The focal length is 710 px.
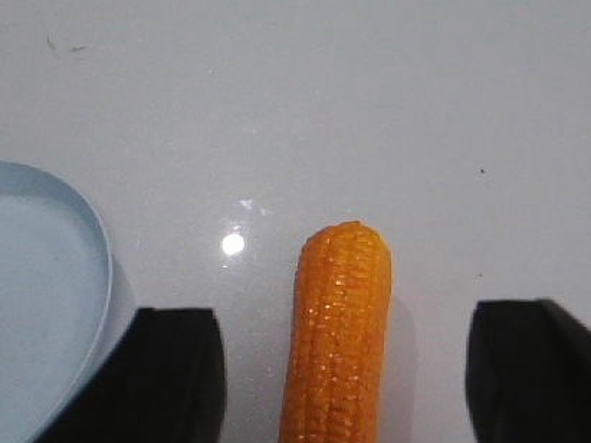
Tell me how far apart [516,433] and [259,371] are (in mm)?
263

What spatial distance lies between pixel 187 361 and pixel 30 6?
483 millimetres

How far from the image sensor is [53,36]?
0.493 meters

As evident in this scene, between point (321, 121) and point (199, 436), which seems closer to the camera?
point (199, 436)

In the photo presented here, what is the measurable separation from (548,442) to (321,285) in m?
0.229

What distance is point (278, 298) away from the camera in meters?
0.363

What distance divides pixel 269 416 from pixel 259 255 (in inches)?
3.29

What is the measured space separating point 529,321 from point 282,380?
0.244 m

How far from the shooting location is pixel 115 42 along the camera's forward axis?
0.483 metres

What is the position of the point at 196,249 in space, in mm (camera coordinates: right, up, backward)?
(-53, -15, -384)

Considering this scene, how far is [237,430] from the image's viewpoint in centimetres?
33.1

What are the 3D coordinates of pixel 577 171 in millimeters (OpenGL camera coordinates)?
(154, 27, -381)

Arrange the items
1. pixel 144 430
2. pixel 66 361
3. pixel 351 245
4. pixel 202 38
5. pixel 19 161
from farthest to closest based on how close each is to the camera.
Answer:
1. pixel 202 38
2. pixel 19 161
3. pixel 66 361
4. pixel 351 245
5. pixel 144 430

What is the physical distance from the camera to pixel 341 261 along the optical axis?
1.044 ft

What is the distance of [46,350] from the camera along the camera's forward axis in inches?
14.17

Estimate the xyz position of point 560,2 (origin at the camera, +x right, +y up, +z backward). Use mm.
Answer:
(175, 145, -453)

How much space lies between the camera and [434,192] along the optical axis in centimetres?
38.5

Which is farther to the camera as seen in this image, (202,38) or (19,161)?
(202,38)

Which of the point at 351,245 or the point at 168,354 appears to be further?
the point at 351,245

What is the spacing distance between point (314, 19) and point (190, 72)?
9.1 cm

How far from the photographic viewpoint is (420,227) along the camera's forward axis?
0.374 meters

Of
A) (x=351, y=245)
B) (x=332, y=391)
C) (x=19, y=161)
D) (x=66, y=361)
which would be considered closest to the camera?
(x=332, y=391)

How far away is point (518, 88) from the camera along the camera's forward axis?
16.44 inches
